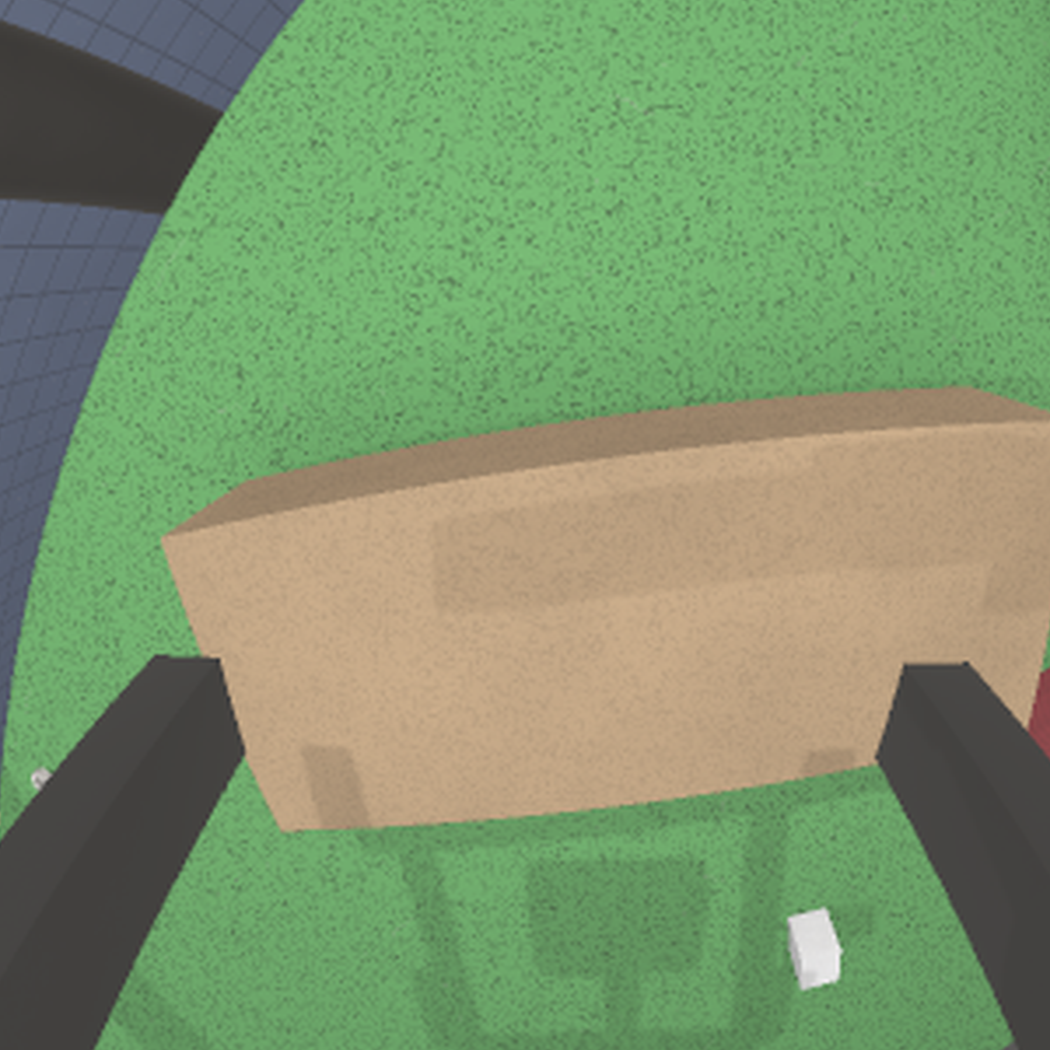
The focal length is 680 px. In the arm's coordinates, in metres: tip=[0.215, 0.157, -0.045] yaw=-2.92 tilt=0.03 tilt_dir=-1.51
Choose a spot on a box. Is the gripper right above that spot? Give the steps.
Box: at (624, 600)
Where the gripper would land: (561, 601)
Error right in the image ≈ 0.013 m
Error up in the image ≈ 0.000 m
Image right, in the arm's axes = (cos(yaw), sin(yaw)) = (cos(-2.92), sin(-2.92)) = (-0.976, -0.220)
Image up, in the arm's axes = (-sin(yaw), cos(yaw)) = (0.220, -0.976)
Move = error right × image right + error up × image up = 0.013 × (-0.976, -0.220) + 0.000 × (0.220, -0.976) = (-0.013, -0.003) m
Goal = tip + move = (0.215, 0.157) + (-0.013, -0.003) = (0.202, 0.154) m
Distance to move = √((-0.013)² + (-0.003)²) = 0.013 m
Lined up (within 0.02 m)? 0.013 < 0.02, so yes
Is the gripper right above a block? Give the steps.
Block: at (813, 950)
Where the gripper would land: (561, 601)
Error right in the image ≈ 0.106 m
Error up in the image ≈ -0.171 m
Image right, in the arm's axes = (cos(yaw), sin(yaw)) = (cos(-2.92), sin(-2.92)) = (-0.976, -0.220)
Image up, in the arm's axes = (-sin(yaw), cos(yaw)) = (0.220, -0.976)
Move = error right × image right + error up × image up = 0.106 × (-0.976, -0.220) + (-0.171) × (0.220, -0.976) = (-0.141, 0.144) m
Goal = tip + move = (0.215, 0.157) + (-0.141, 0.144) = (0.074, 0.301) m
Distance to move = √((-0.141)² + 0.144²) = 0.202 m
Lined up (within 0.02 m)? 0.202 ≥ 0.02, so no
